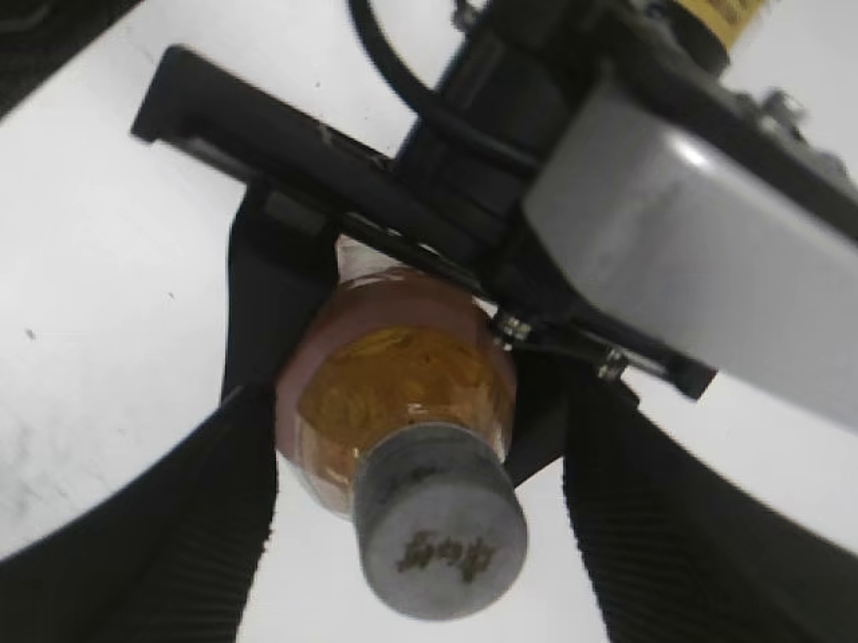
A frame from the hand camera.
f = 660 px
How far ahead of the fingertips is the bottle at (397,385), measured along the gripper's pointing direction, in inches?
0.5 inches
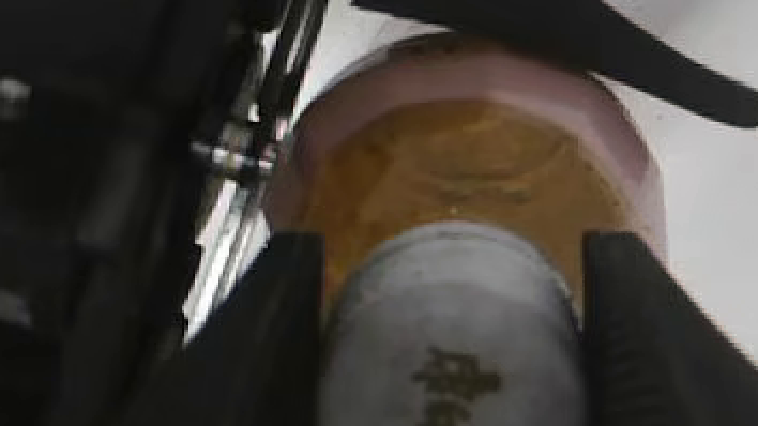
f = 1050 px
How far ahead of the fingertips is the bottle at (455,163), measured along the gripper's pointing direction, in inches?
1.3 inches
